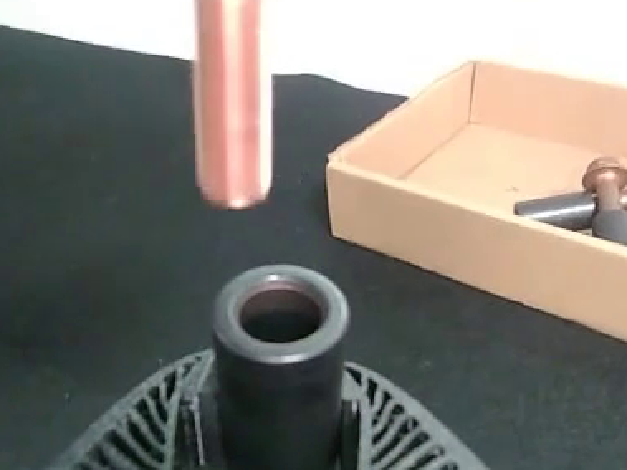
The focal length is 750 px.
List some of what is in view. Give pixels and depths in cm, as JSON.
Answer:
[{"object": "black sleeve", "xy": [277, 449], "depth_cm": 11.3}, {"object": "dark grey cylindrical metal sleeve", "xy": [277, 407], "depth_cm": 10.7}]

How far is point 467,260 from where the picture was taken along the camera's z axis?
317mm

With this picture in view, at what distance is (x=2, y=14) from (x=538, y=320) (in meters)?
0.552

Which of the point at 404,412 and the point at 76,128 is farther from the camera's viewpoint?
the point at 76,128

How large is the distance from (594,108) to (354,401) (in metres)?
0.342

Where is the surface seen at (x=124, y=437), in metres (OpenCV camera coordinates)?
(-0.026, 0.028, 0.102)

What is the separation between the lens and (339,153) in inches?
14.20

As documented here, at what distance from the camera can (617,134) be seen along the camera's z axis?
411 mm

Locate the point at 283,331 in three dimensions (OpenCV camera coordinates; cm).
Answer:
(-0.5, 1.6, 12.1)

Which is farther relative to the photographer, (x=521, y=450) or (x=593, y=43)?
(x=593, y=43)

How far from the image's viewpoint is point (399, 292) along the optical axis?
1.078 ft

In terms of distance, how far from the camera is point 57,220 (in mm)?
400

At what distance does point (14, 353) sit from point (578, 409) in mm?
224

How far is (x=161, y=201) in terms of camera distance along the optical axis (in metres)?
0.411

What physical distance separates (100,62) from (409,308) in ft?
1.295

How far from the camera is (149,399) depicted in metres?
0.112

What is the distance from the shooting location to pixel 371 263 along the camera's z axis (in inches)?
13.67
